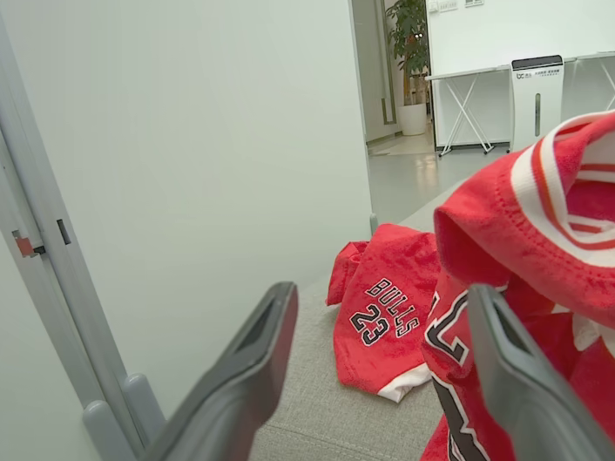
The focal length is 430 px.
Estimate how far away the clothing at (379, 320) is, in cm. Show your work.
Physical span ≈ 16.8 cm
Opposite edges: (373, 393), (388, 224)
Span in pixels = √((388 - 373)² + (393 - 224)²) = 170 px
Depth = focal length × physical span / span in pixels = 430 × 16.8 / 170 = 42.5 cm
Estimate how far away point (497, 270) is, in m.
0.167
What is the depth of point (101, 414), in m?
0.613
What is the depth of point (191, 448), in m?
0.062
